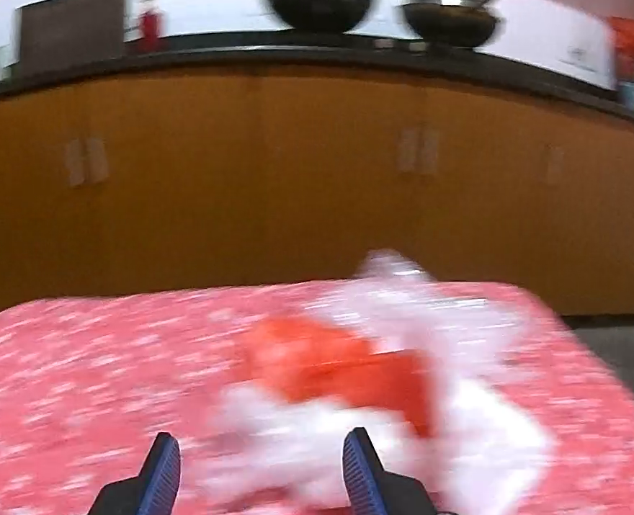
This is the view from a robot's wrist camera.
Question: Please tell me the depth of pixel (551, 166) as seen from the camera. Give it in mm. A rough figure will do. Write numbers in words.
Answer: One thousand eighty-five millimetres

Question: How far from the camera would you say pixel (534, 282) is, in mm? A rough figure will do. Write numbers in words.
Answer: One thousand two hundred twenty-four millimetres

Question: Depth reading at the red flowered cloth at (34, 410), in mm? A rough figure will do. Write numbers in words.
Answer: Two hundred thirty-six millimetres

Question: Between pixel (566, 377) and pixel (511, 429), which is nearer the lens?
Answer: Pixel (511, 429)

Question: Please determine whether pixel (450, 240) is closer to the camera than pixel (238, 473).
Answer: No

